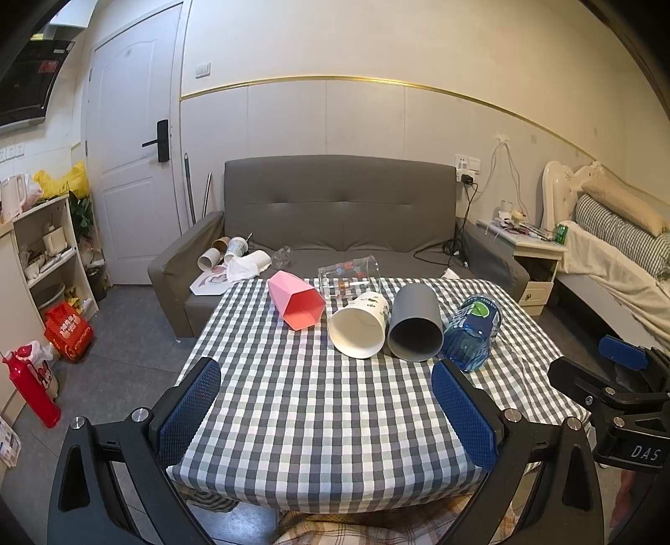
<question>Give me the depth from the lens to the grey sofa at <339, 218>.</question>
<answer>116.2 cm</answer>
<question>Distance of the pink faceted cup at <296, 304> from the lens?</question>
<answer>35.9 cm</answer>
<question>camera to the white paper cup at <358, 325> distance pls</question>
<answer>30.9 cm</answer>
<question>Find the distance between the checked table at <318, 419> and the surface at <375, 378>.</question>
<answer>8.8 cm</answer>
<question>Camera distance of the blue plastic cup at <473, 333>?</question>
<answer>26.6 cm</answer>
